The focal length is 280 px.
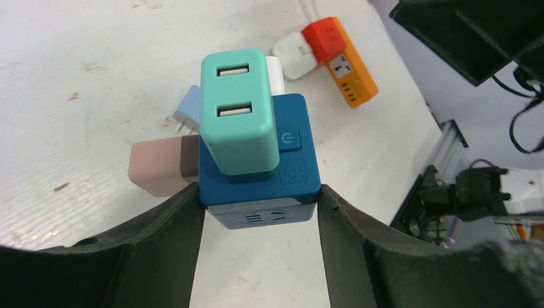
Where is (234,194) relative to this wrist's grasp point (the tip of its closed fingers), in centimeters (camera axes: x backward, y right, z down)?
(2.0, -1.2, 0.1)

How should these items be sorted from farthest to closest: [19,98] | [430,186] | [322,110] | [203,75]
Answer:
[430,186] > [322,110] > [19,98] > [203,75]

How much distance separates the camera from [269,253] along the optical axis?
1.189 feet

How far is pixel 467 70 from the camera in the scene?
190mm

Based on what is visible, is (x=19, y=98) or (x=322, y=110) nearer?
(x=19, y=98)

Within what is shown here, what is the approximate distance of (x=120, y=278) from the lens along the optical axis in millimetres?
66

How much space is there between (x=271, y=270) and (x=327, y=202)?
27.2 cm

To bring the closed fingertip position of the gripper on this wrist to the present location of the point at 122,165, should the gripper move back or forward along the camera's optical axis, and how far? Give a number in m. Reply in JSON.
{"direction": "forward", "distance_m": 0.142}

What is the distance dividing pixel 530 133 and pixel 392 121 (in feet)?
1.20

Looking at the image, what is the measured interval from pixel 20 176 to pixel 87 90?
10.3 cm

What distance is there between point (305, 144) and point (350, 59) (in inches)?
15.60

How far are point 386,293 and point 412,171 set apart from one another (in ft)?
1.99

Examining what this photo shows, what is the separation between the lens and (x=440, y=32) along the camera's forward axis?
180 mm

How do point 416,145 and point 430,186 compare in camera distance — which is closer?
point 430,186

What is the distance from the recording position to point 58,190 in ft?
0.84

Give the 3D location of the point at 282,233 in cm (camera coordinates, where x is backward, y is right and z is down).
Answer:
(-38.1, 1.6, 10.5)

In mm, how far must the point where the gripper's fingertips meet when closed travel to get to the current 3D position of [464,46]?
165

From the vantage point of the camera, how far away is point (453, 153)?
72.2 centimetres

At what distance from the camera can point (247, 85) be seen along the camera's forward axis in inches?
3.95

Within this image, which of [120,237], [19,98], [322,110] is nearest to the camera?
[120,237]

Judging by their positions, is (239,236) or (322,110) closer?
(239,236)

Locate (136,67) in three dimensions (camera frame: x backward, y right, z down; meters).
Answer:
(-0.322, -0.156, -0.105)

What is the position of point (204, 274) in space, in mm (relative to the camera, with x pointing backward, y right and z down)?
(-312, -75, 132)

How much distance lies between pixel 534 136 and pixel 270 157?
0.83 metres

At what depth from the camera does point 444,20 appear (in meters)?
0.18

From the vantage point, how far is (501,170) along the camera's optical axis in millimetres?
463

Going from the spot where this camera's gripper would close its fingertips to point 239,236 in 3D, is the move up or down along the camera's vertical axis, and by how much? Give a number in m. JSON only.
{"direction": "down", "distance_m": 0.081}
